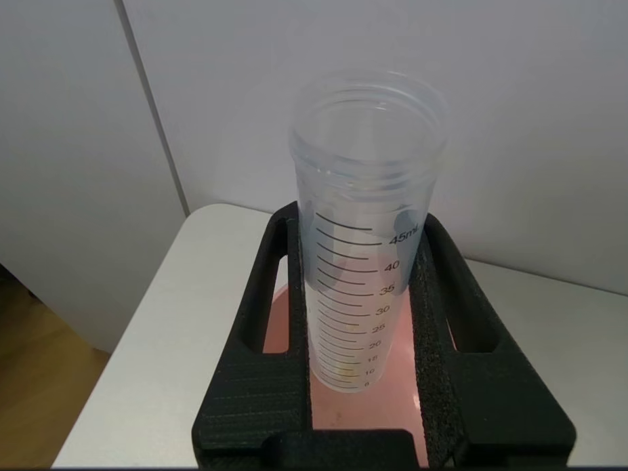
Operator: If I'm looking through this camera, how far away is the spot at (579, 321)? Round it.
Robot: 13 inches.
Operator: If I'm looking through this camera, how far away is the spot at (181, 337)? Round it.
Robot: 12 inches.
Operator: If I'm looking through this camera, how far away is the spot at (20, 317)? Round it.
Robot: 44 inches.
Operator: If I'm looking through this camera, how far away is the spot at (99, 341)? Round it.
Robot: 38 inches.
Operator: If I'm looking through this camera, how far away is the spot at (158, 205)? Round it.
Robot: 16 inches.
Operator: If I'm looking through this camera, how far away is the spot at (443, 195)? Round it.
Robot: 12 inches.
